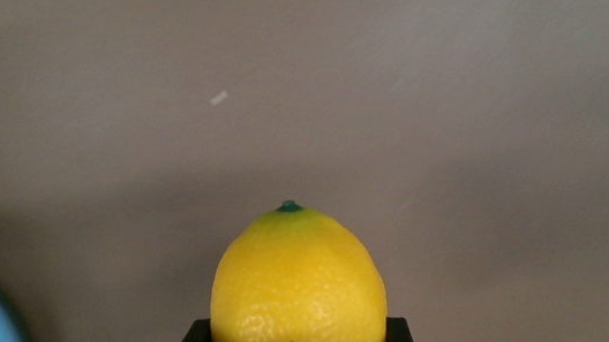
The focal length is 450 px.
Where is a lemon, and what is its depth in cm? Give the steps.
Pixel: (299, 306)
Endpoints: (211, 325), (384, 325)
Size in the image = 384 - 211 = 173 px
Actual size ~ 5.6 cm
Distance from the camera = focal length * actual size / size in the image = 450 * 5.6 / 173 = 14.6 cm
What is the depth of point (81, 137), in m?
0.302
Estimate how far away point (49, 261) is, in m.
0.315
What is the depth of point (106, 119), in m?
0.301
